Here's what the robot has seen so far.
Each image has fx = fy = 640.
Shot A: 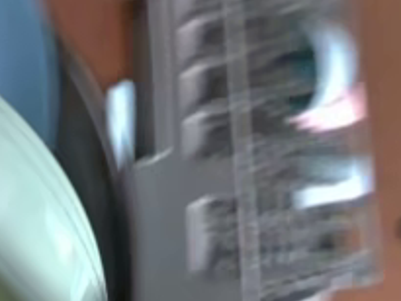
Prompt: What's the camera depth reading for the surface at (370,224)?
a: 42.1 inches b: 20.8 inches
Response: a

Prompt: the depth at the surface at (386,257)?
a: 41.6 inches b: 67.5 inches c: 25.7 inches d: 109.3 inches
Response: a

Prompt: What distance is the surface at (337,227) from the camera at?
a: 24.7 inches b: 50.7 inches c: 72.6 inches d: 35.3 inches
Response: d

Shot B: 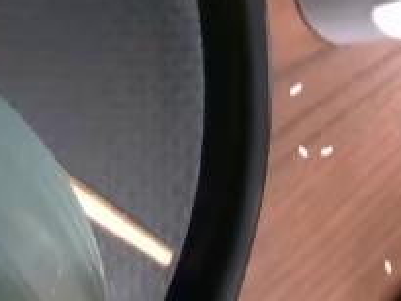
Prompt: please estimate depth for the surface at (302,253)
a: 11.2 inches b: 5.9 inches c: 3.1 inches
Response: a

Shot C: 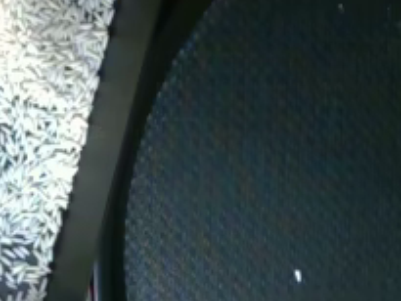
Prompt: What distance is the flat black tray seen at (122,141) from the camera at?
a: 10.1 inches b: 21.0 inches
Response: a

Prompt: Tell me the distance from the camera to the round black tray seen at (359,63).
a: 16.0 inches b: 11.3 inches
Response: b

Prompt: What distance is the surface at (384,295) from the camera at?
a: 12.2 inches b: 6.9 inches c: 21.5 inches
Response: a

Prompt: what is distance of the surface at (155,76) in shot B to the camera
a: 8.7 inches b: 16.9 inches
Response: a

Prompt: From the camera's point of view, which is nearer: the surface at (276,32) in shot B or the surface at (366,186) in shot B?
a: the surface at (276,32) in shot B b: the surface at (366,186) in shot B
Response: a

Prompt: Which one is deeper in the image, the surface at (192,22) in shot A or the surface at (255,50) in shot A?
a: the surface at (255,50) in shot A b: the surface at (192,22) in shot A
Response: a

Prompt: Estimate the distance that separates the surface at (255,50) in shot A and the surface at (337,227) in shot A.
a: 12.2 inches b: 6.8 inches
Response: a

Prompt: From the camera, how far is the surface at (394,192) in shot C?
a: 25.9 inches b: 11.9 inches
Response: b

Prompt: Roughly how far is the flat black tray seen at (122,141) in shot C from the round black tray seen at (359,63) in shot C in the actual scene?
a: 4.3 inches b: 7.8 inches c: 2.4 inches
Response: a

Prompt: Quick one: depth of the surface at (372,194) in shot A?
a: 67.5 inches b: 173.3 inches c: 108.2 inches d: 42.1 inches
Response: d

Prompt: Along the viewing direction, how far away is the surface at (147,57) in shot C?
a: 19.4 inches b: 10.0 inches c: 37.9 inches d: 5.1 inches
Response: b

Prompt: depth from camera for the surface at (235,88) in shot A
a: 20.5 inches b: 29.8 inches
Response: a

